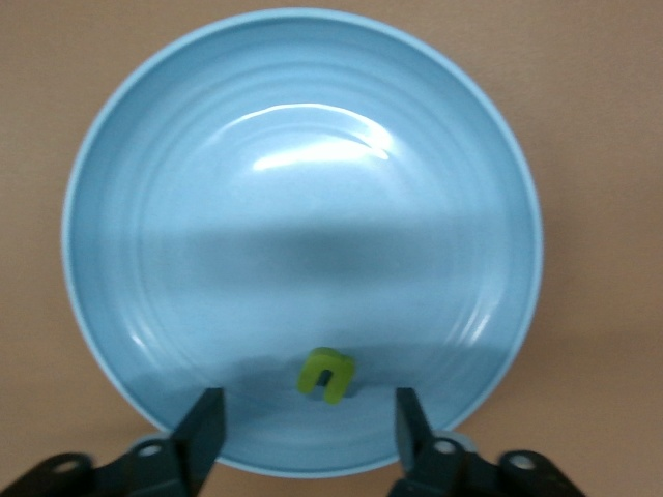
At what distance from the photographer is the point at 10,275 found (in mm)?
192

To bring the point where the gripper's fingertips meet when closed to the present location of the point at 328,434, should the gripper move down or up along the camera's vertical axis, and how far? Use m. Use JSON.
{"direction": "down", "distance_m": 0.023}

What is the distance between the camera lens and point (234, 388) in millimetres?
192

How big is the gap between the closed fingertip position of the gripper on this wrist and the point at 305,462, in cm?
3.9

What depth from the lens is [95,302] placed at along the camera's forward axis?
173 mm

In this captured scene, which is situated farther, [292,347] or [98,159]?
[292,347]

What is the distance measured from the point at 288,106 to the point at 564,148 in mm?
124

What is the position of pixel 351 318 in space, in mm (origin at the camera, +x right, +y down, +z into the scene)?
(8, 31, 189)

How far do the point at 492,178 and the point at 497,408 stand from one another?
117 millimetres

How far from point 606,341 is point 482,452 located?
84mm

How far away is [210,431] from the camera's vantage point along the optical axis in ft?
0.460

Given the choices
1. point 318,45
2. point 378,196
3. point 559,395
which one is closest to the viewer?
point 318,45

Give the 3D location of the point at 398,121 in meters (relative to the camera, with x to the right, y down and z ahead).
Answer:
(0.027, -0.056, 0.172)

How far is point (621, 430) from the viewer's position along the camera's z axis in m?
0.203

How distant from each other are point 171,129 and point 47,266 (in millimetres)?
93

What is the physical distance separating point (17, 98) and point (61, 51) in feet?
0.098

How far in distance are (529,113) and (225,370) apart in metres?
0.183

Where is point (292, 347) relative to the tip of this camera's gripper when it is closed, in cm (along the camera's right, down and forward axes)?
(-1.0, -1.7, 2.7)

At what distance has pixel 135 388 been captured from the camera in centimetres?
17.7

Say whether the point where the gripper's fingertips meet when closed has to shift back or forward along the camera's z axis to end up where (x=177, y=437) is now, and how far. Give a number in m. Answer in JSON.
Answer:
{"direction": "back", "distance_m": 0.045}

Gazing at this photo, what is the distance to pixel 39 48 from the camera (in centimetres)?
17.4

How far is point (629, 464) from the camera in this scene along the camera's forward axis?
0.677ft

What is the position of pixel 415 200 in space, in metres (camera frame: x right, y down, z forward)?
(0.036, -0.023, 0.179)

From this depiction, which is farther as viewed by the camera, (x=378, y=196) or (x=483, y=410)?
(x=483, y=410)

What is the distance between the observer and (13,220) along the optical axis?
18.7 centimetres

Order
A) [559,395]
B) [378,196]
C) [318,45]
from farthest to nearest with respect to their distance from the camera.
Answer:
[559,395], [378,196], [318,45]
